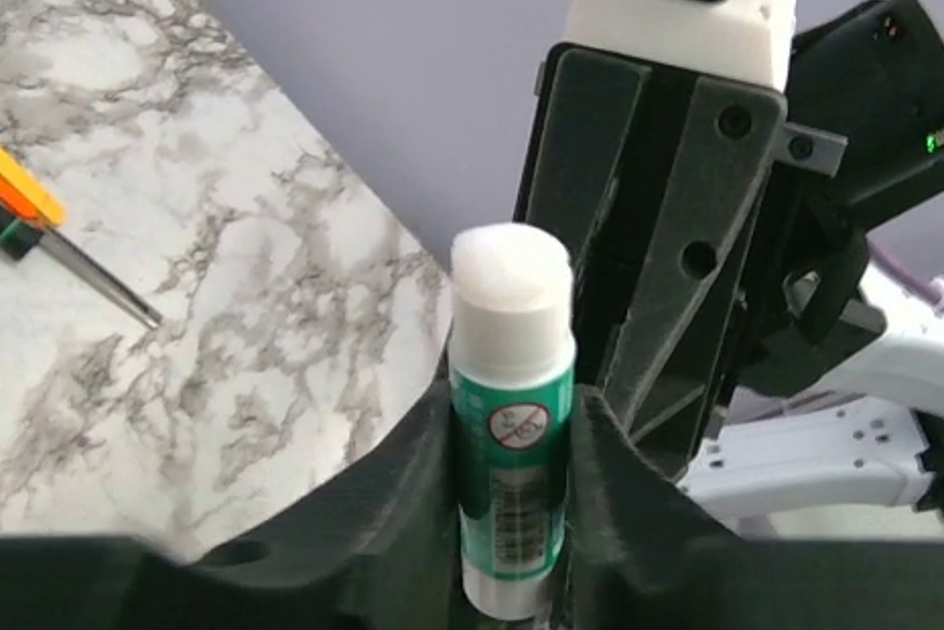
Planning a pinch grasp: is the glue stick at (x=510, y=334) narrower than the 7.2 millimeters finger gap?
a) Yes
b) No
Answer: b
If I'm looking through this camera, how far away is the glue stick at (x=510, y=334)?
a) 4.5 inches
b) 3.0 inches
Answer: a
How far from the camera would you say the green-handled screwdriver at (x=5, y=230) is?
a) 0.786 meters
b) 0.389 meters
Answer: b
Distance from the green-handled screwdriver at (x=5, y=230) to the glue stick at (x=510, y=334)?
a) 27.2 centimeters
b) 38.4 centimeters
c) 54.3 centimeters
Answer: b
